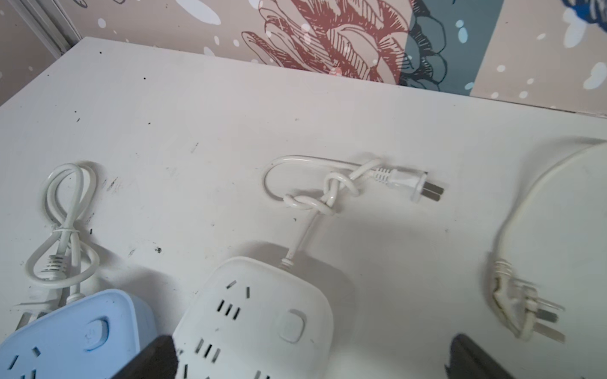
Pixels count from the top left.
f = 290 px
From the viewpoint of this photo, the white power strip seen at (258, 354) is 7.1 in away.
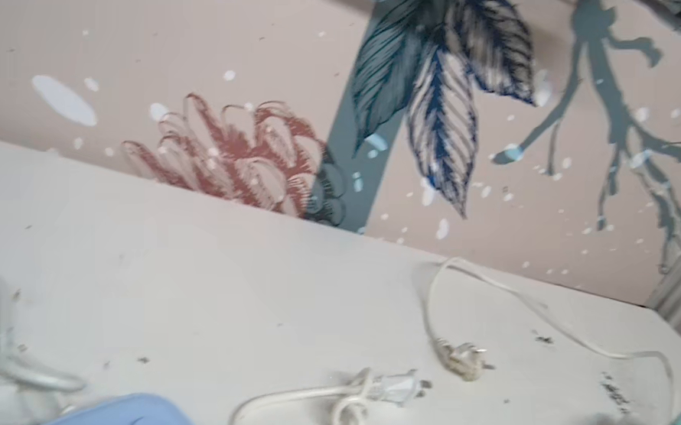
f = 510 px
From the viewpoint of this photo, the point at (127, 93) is 21.6 in away.
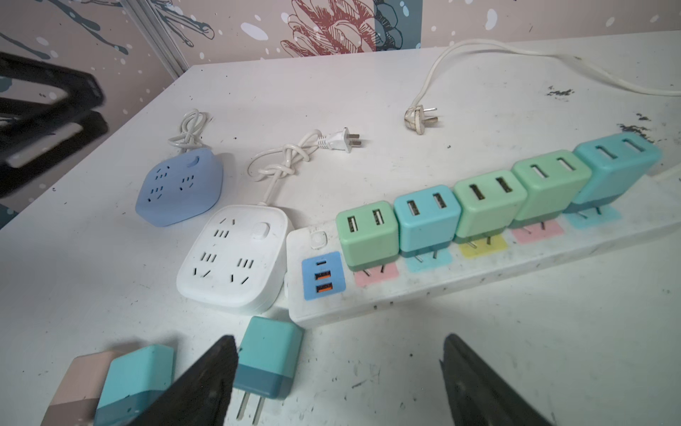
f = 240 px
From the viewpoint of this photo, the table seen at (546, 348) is 6.5 in away.
